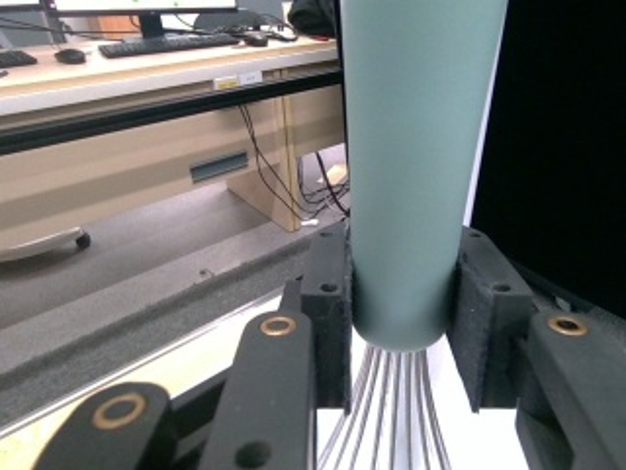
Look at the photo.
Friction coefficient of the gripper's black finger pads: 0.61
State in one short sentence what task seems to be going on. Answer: A robot gripper is holding a whisk by its handle, perhaps to lift it or set it down.
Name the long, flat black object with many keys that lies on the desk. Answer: A computer keyboard
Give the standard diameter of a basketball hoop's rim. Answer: 18 inches (about 46 cm)
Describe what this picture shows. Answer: Black gripper jaws hold a pale green handle with metal wires coming out of its end, with a desk carrying computer equipment in the background.
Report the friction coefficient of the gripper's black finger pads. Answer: 0.61
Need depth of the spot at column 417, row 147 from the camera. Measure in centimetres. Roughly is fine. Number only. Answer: 8
